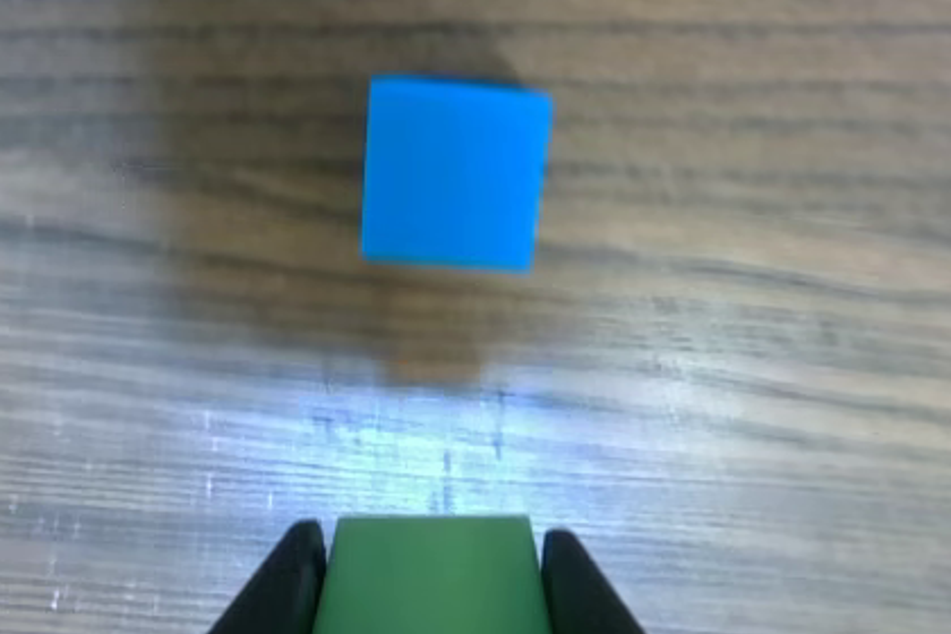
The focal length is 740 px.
Side to side, the width of the blue cube @ column 453, row 170 is about 2.6 cm.
The camera is separated from the green cube @ column 426, row 610 by 8.0 cm.
The distance from the camera to the blue cube @ column 453, row 170 is 10.6 cm.
